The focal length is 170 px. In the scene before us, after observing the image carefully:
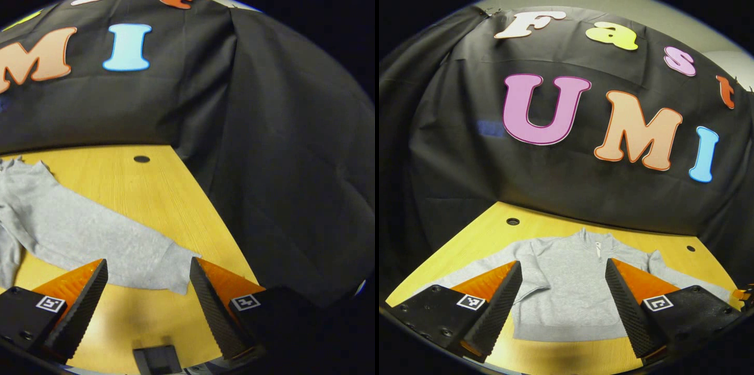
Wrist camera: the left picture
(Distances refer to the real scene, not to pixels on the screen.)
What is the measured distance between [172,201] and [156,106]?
456 mm

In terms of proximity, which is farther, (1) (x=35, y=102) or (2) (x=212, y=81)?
(2) (x=212, y=81)

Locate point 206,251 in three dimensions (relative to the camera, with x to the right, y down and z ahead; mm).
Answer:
(41, 136, 298)

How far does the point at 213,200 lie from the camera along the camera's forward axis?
3.122ft

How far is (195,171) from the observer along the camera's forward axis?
0.87m

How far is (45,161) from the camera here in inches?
16.17

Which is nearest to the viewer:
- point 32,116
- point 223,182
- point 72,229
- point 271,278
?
point 72,229

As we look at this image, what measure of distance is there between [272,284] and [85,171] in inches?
36.95

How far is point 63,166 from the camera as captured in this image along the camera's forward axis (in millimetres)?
411

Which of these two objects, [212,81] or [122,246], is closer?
[122,246]

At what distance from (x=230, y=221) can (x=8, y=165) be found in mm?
1028

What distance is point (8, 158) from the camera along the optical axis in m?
0.37

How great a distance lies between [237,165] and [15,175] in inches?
34.83

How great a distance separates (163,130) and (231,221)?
1.968 ft

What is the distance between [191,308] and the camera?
193 millimetres

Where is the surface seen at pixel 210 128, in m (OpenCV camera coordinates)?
(0.123, -0.315, 0.758)

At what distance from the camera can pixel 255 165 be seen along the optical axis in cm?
68.1

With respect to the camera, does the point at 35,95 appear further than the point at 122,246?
Yes

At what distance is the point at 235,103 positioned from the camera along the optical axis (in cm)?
68.1

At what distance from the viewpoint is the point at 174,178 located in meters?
0.49

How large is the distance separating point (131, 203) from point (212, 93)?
677mm

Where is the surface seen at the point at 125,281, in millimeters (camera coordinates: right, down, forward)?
(-87, 165, 208)

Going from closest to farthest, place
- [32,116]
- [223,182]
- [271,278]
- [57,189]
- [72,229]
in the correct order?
[72,229] < [57,189] < [32,116] < [271,278] < [223,182]
